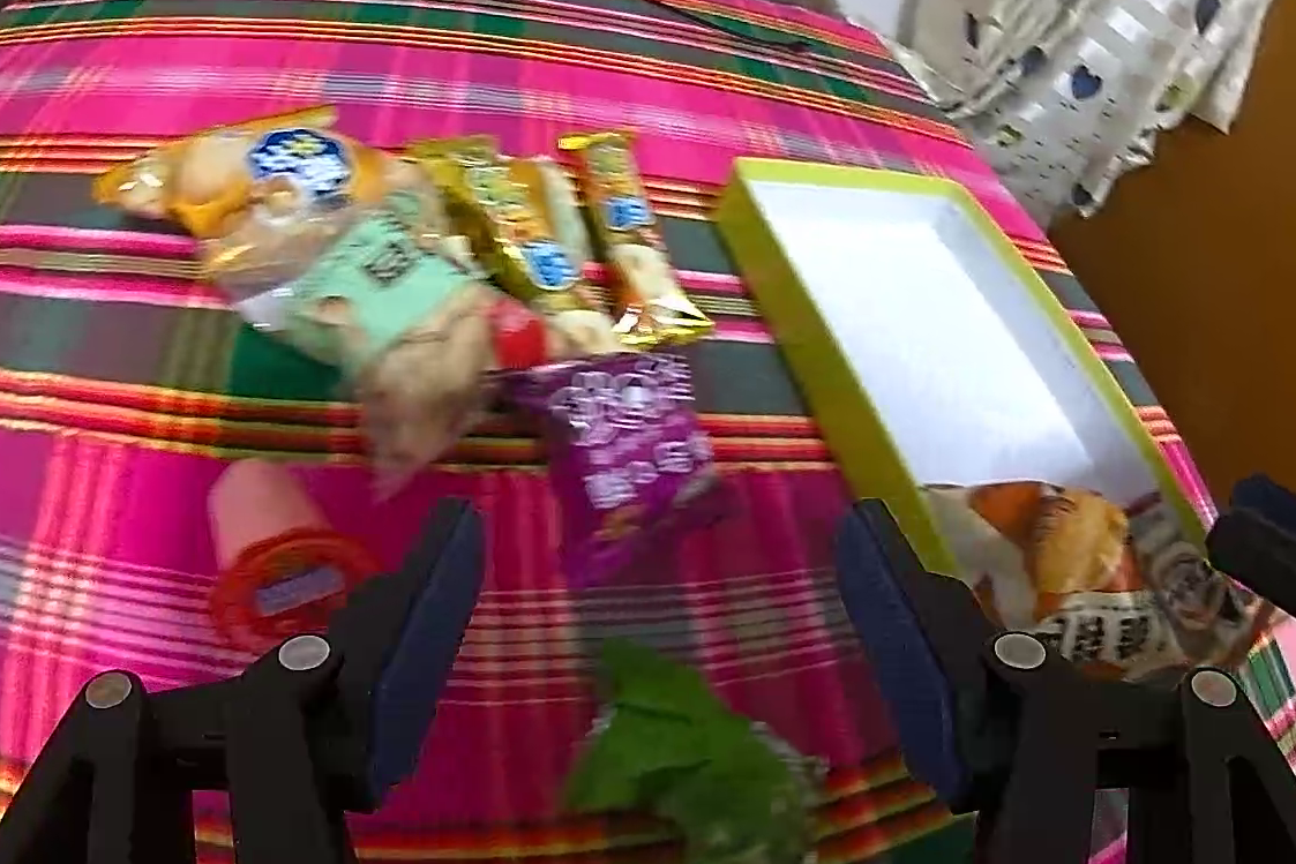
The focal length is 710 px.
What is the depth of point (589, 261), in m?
0.29
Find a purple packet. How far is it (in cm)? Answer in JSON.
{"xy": [636, 480], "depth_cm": 19.0}
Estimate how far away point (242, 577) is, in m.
0.13
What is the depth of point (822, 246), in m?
0.34
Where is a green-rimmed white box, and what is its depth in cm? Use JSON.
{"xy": [931, 354], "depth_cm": 30.8}
